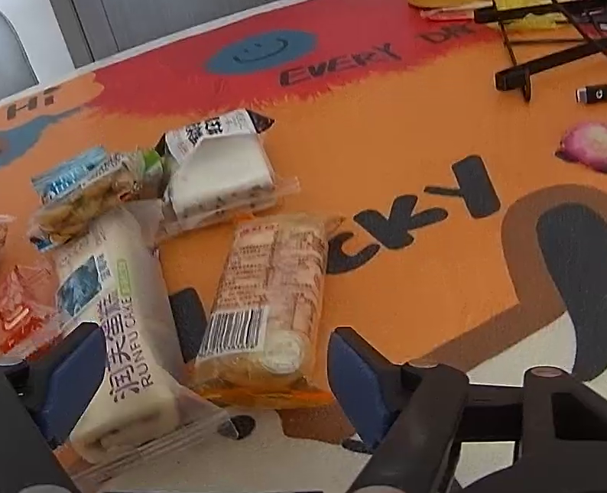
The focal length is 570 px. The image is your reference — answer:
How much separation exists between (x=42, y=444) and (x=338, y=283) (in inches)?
6.83

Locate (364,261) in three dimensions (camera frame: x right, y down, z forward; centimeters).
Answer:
(2.6, 0.6, 23.9)

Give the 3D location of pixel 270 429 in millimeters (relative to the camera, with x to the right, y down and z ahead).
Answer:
(-10, 61, 183)

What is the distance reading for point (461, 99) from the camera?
1.082ft

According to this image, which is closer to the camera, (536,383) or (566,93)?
(536,383)

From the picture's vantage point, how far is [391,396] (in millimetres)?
95

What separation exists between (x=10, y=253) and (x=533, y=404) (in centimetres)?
28.7

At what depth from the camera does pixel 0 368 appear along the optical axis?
0.281 feet

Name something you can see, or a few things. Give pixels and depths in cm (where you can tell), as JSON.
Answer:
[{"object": "white sandwich packet", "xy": [217, 169], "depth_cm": 27.2}, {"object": "long white cake packet", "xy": [121, 329], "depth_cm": 18.5}, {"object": "clear biscuit packet", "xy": [267, 299]}]

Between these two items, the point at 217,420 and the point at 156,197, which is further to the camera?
the point at 156,197

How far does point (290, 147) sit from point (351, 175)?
5.1 cm

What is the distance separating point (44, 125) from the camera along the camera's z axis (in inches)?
16.66

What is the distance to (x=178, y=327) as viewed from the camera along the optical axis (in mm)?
226

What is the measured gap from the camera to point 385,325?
0.211 meters

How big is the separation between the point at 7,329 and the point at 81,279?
0.037m

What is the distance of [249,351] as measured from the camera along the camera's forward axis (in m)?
0.178

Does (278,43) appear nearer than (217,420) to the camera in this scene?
No

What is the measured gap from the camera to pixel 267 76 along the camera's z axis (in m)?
0.408
